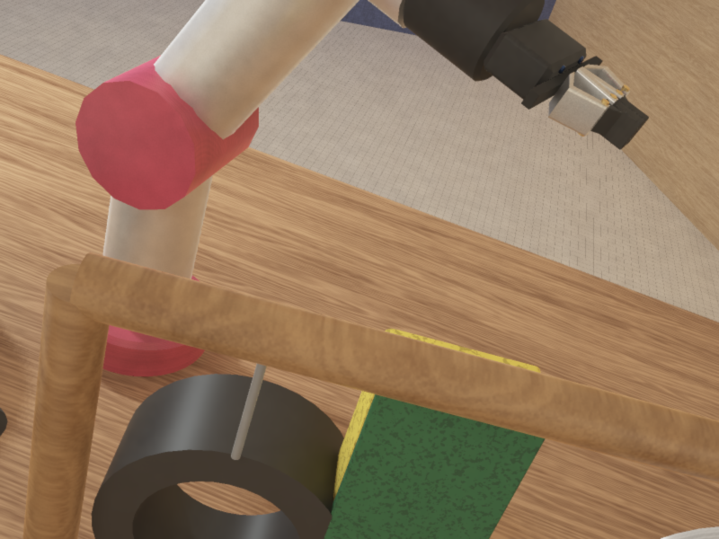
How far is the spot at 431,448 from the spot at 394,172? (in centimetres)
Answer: 244.7
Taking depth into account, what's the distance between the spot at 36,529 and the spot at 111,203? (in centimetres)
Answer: 29.8
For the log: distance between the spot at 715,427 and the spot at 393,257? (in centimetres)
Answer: 58.6
